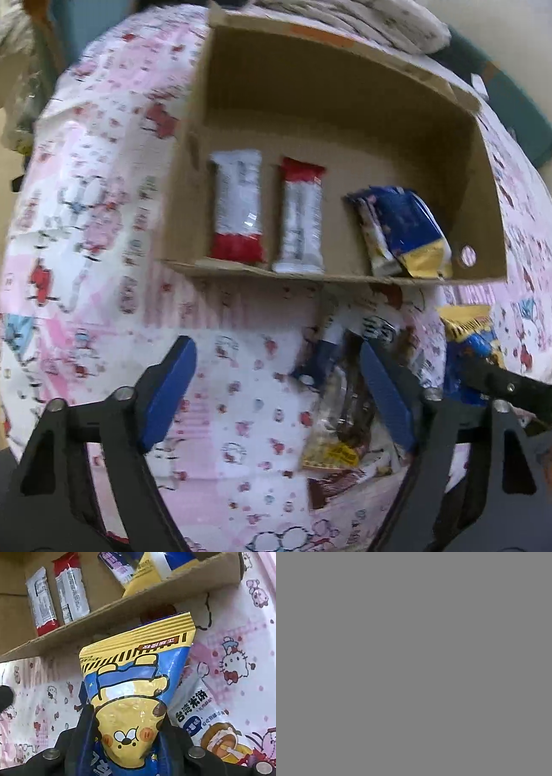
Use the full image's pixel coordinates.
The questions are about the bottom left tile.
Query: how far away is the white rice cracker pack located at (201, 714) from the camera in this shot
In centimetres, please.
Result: Approximately 17 cm
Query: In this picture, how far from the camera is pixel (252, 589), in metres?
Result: Approximately 0.17 m
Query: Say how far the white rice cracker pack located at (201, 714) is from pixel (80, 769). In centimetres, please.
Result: Approximately 12 cm
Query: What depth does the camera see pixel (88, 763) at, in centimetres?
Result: Approximately 8 cm
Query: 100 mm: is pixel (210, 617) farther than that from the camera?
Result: Yes
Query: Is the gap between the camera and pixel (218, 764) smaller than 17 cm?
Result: Yes
